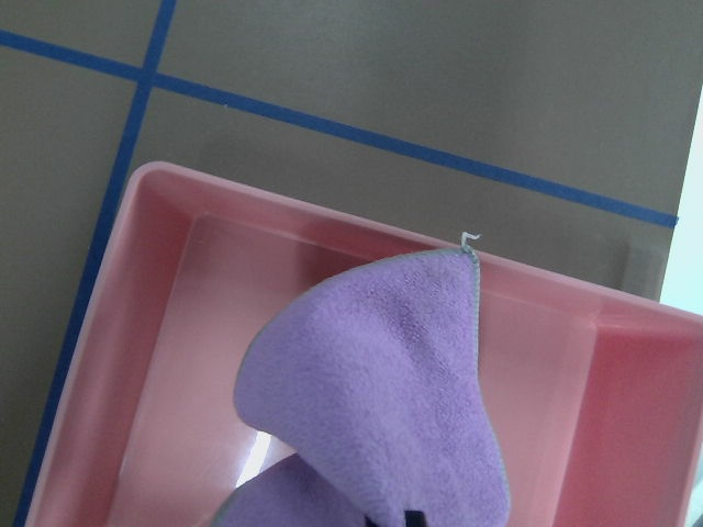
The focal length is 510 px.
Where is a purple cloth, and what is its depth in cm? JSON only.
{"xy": [359, 376], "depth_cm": 19.6}
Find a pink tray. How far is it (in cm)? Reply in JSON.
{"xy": [591, 368], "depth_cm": 36.7}
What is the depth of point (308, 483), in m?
0.202
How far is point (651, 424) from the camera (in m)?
0.311
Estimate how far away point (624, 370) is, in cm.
34.1
